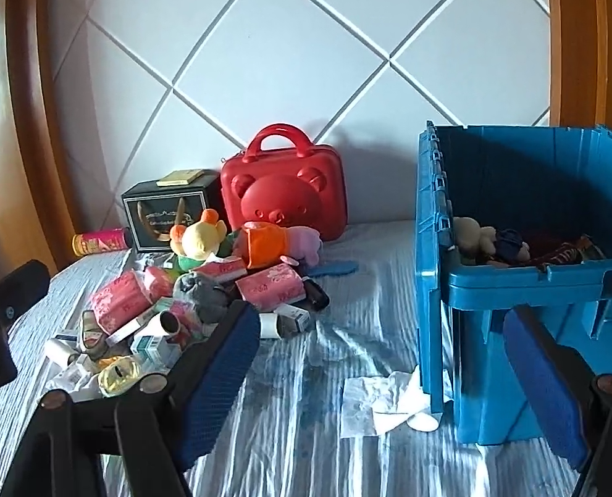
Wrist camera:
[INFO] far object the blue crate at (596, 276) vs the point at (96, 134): The point at (96, 134)
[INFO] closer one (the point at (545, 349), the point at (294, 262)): The point at (545, 349)
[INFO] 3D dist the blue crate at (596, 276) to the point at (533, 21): 880 mm
